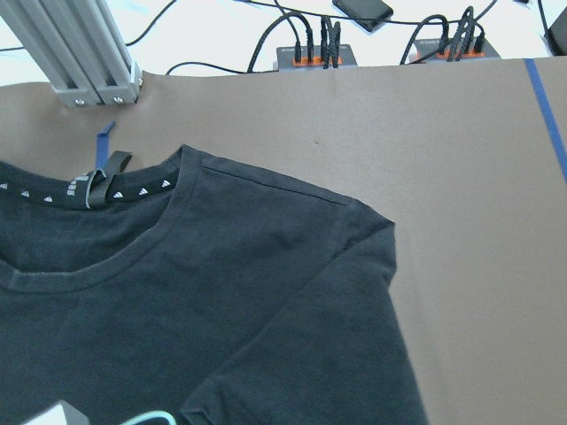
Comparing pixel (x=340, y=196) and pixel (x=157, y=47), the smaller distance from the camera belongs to pixel (x=340, y=196).
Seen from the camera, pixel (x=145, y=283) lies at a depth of 0.307 m.
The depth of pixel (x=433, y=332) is 0.304 m.
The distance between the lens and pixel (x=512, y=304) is 0.312 m.
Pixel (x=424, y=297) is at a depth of 0.314 m.
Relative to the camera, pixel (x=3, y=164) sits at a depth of 0.338 m.
